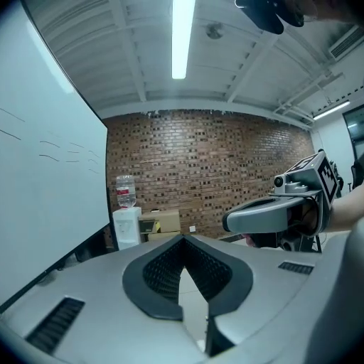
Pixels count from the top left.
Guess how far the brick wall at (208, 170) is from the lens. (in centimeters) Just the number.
169

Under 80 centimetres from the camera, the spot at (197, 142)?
No.

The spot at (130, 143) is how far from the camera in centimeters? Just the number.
158

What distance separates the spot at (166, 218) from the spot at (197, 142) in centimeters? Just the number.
125

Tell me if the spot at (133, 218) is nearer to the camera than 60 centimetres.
No.

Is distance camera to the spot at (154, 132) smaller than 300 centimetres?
Yes.

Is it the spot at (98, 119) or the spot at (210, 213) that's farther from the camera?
spot at (210, 213)

